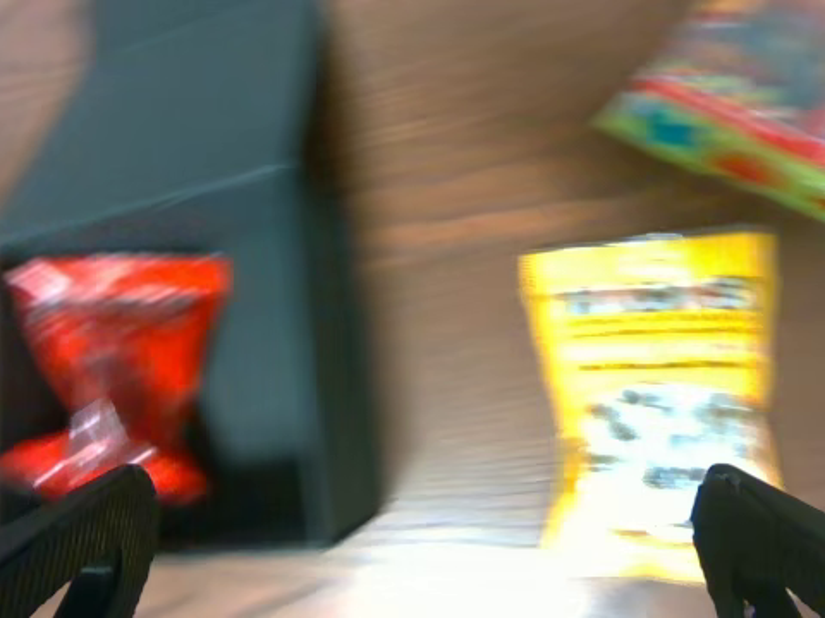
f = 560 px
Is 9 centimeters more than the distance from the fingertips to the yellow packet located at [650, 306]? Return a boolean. False
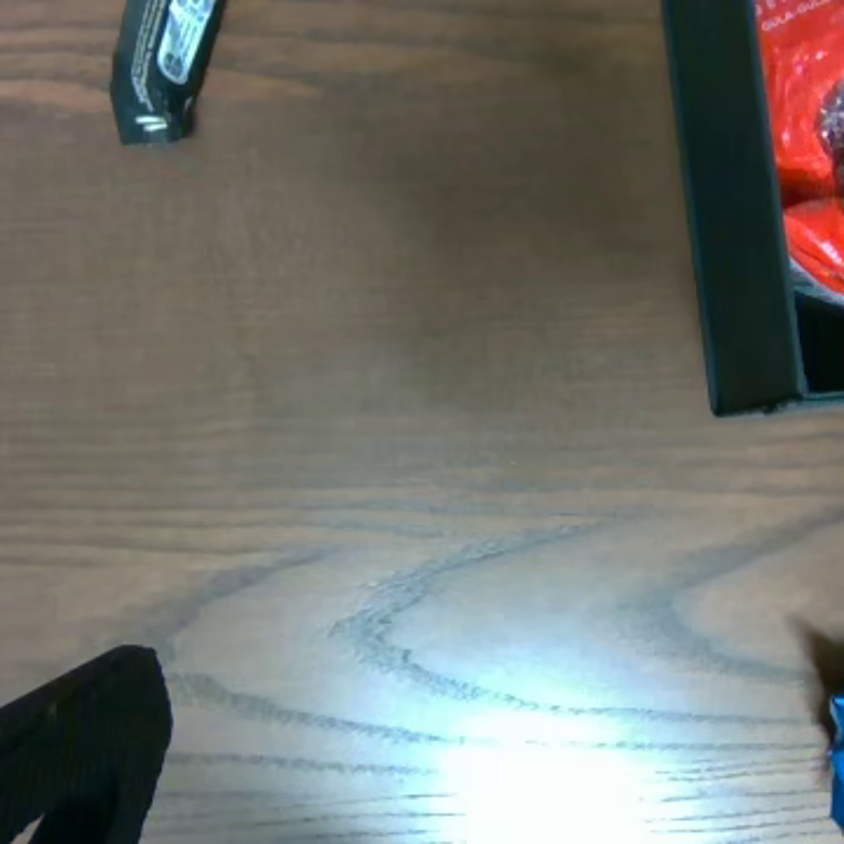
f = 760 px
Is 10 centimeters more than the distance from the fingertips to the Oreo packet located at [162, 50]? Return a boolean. False
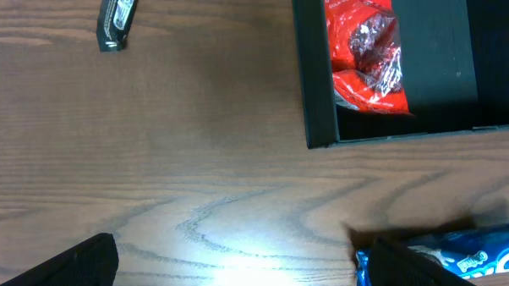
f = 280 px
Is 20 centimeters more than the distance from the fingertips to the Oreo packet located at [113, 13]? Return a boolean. False
